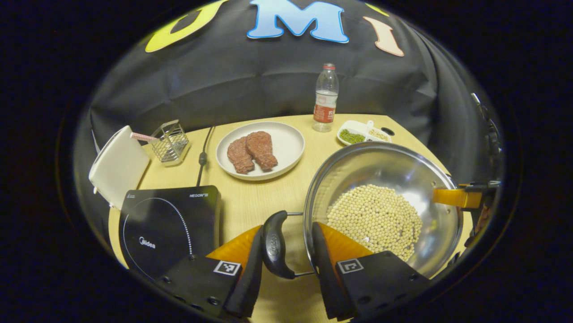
Estimate the camera's range to the steel pot near <385, 168>. Measure in millimeters. Tell me briefly.
Answer:
Its depth is about 222 mm.
Which one's nearer, the white plate near <288, 139> or pixel <375, 105>? Tell me briefly.
Answer:
The white plate near <288, 139> is nearer.
What's the depth of pixel <353, 245> in this frame (millimeters)? Tell me briefly.
Answer:
Roughly 86 mm from the viewpoint.
Distance between the steel pot near <385, 168> and the white plate near <288, 139> please
Measure in millimeters. Tell me briefly.
Answer:
260 mm
Kindly provide the distance between pixel <353, 245> and pixel <281, 75>. Measure in millimeters. Tell me briefly.
Answer:
Close to 508 mm.
Give an estimate of the distance between pixel <375, 105> and pixel <269, 56>. Measure in millimeters. Tell me briefly.
Answer:
Just about 504 mm.
If you measured straight from pixel <234, 104> to pixel <354, 97> with a ruler, what would you get (millimeters)? Tell me briefly.
Answer:
~466 mm
camera to pixel <312, 61> distance pls
Measure in millimeters. Tell me briefly.
Answer:
Around 357 mm.
